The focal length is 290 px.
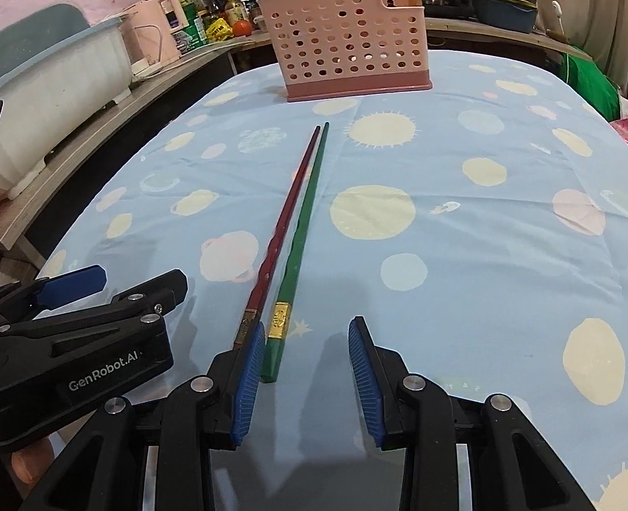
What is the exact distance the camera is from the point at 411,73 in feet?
0.956

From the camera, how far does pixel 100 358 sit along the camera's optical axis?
0.233ft

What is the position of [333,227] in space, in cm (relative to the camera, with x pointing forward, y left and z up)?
(18.1, -1.2, 1.7)

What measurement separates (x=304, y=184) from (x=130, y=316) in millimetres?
155

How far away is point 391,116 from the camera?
26.1cm

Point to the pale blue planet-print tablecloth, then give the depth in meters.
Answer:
[471, 239], 0.152 meters

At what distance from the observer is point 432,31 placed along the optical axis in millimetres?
600

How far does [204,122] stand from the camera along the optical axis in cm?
36.7

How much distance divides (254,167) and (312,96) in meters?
0.155

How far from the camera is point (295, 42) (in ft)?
0.924

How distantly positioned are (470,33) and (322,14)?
2.113 feet

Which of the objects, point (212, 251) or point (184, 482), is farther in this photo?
point (212, 251)

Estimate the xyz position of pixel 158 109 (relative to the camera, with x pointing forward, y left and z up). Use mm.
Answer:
(620, 398, 376)

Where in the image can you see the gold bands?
(279, 316)

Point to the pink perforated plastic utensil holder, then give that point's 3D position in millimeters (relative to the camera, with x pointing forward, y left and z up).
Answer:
(345, 46), at (275, -37, 237)

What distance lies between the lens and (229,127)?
0.330 m

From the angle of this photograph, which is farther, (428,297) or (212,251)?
(212,251)

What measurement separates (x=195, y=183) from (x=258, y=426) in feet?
0.722

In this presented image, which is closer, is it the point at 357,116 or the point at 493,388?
the point at 493,388

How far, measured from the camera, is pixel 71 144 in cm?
33.5
